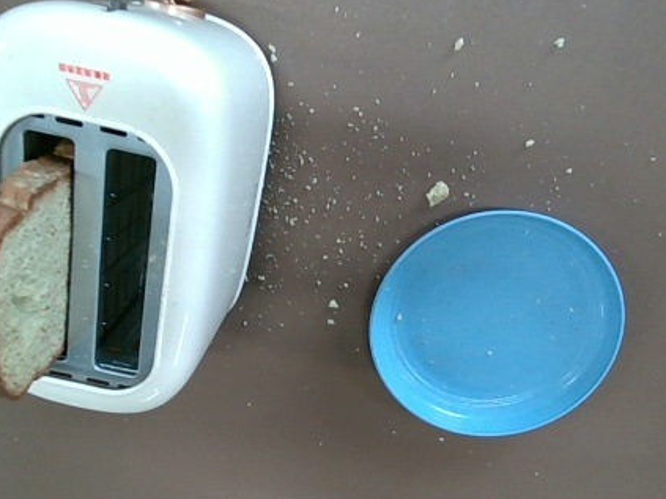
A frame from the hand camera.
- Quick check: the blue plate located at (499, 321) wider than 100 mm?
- Yes
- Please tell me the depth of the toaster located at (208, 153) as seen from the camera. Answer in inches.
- Around 11.8 in
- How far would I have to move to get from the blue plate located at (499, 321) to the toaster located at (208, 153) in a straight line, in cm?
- Around 29.0 cm
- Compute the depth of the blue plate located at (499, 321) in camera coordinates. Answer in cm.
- Around 49.6 cm
